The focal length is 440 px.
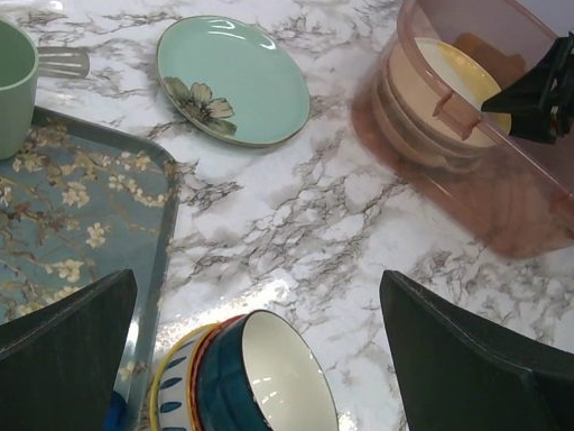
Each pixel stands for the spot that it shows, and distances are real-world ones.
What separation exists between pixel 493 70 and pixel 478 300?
1.303ft

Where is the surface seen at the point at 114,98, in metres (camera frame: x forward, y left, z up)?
(0.475, 0.188, 0.128)

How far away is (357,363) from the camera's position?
46.6 cm

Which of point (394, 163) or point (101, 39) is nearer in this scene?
point (101, 39)

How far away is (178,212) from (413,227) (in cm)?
31.6

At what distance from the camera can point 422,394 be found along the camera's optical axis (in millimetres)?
110

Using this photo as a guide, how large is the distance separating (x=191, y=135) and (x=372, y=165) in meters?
0.26

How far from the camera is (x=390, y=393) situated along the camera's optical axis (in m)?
0.47

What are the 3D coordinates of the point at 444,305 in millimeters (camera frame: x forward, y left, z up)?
(109, -39, -22)

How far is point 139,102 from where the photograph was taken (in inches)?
19.16

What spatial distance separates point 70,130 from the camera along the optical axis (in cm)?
42.6

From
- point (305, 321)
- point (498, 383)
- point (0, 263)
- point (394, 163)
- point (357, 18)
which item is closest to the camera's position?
point (498, 383)

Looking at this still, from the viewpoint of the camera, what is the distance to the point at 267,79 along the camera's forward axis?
581 millimetres

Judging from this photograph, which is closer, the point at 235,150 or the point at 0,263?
the point at 0,263

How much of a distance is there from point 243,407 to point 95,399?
0.504ft

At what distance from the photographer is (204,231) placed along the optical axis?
0.45 metres

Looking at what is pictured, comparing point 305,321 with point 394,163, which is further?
point 394,163

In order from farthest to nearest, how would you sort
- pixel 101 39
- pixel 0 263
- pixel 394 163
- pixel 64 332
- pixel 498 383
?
pixel 394 163, pixel 101 39, pixel 0 263, pixel 64 332, pixel 498 383

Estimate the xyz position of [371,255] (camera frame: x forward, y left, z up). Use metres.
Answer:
(0.541, -0.103, -0.049)

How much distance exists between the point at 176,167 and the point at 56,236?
0.13 metres

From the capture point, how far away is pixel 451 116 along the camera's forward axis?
1.574 feet

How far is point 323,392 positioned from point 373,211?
0.29 m

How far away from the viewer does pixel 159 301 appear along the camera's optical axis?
389 millimetres
